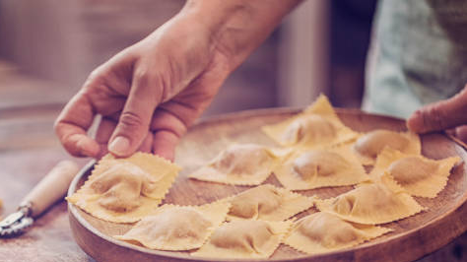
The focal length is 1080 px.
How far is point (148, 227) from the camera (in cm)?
67.8
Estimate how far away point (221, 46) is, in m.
0.854
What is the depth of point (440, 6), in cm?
83.7
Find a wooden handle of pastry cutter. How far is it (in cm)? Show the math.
Location: (51, 187)
Endpoints: (32, 216), (74, 163)
Size in pixels = sqrt((74 - 32)^2 + (216 - 163)^2) = 68 px
True size ≈ 4.9 cm
Depth = focal length * true size / size in pixels = 1080 * 4.9 / 68 = 77.8 cm
